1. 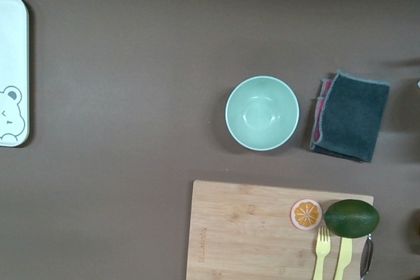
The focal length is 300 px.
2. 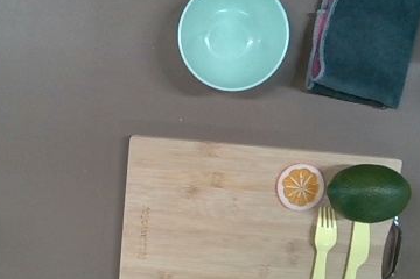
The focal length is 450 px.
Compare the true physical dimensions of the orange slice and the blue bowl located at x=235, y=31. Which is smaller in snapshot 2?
orange slice

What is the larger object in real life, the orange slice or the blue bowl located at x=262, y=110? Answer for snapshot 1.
blue bowl

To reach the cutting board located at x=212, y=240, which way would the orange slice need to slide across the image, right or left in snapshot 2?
left

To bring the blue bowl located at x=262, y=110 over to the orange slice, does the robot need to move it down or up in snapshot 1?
down

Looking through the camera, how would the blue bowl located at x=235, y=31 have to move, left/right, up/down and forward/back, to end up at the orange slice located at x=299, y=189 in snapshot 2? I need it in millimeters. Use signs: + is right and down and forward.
[81, 186, 19]

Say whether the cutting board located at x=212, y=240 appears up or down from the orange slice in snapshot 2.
down

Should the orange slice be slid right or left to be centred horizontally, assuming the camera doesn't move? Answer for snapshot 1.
left

